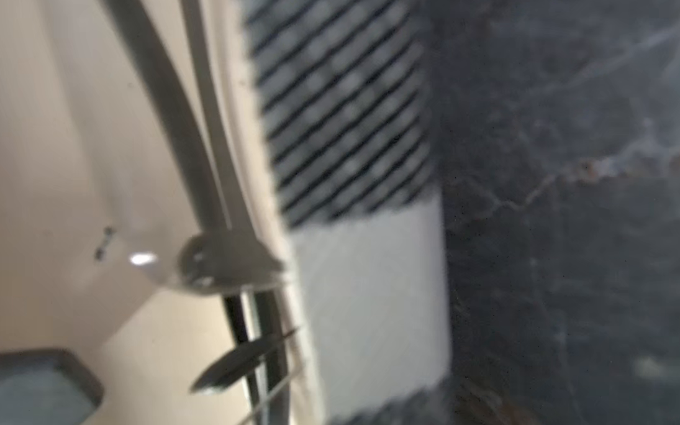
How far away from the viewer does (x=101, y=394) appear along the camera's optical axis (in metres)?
0.088

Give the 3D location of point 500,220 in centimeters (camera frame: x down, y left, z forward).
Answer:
(0.1, -2.7, 6.6)

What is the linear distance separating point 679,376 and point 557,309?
0.018 metres

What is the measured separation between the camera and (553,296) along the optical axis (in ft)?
0.200

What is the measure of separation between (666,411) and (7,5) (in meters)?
0.111

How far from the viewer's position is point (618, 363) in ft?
0.178

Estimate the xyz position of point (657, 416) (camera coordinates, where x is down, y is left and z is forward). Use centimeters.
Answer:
(2.7, -4.5, 5.1)

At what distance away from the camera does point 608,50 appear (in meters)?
0.047

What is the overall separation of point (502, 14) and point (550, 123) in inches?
0.62

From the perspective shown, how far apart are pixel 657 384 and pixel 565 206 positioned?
27mm

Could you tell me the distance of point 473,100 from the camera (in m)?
0.065

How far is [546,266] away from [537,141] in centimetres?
1.8

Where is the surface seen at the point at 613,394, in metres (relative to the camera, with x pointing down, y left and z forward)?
(0.026, -0.042, 0.056)

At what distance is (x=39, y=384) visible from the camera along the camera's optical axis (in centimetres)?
8.2

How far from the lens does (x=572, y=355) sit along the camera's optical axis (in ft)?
0.198

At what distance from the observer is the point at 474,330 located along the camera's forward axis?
3.03 inches

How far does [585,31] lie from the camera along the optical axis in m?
0.048
